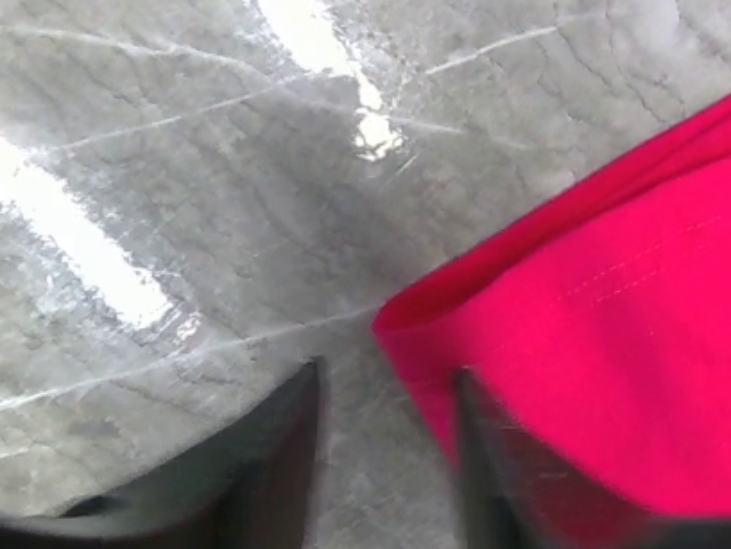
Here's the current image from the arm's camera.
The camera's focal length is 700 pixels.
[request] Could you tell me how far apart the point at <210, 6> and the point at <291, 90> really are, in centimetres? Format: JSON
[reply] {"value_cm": 2.3}
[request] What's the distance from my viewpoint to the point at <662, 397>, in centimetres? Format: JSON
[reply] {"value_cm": 17.5}
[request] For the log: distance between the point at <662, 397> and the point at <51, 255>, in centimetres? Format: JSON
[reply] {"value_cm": 15.0}
